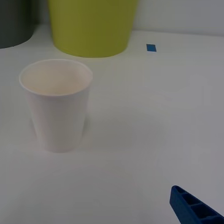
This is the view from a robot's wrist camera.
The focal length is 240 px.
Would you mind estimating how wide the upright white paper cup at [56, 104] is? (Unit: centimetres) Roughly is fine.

Probably around 6 centimetres.

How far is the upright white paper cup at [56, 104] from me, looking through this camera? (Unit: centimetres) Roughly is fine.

About 21 centimetres.

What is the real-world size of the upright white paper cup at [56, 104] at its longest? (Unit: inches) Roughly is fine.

It comes to about 4 inches.

